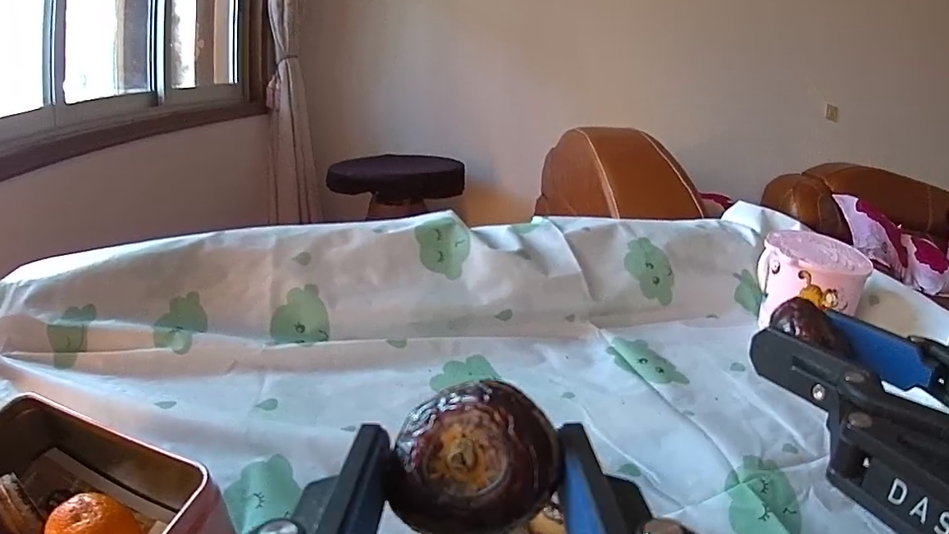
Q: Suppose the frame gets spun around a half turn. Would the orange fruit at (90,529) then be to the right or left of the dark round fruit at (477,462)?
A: Right.
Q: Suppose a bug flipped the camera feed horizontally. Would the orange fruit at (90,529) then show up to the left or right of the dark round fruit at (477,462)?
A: Right.
